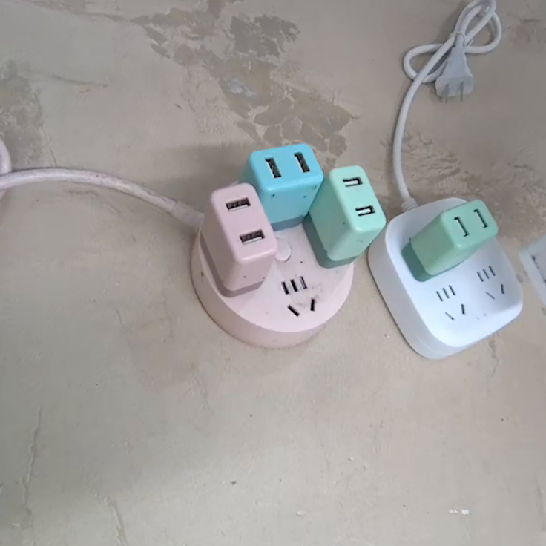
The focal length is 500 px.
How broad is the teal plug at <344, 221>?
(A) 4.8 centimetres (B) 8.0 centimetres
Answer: A
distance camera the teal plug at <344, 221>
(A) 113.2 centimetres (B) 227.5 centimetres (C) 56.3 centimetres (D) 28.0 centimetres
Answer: D
